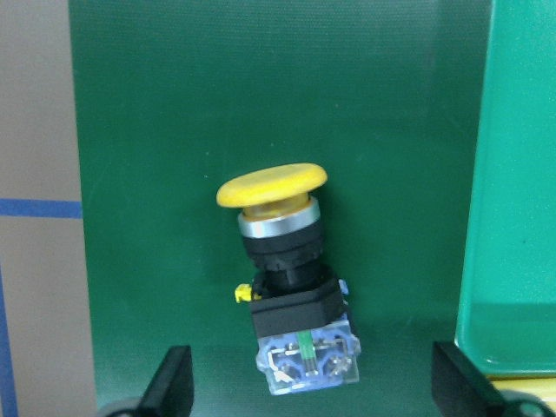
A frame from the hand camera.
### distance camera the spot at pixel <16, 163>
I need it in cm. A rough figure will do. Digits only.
22

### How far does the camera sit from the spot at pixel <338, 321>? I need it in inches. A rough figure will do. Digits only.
6

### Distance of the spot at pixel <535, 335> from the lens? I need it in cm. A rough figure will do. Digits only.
23

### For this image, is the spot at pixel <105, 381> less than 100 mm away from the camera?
Nope

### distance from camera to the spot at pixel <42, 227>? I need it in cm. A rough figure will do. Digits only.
23

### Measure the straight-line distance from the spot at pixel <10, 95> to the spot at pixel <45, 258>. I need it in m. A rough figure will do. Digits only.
0.09

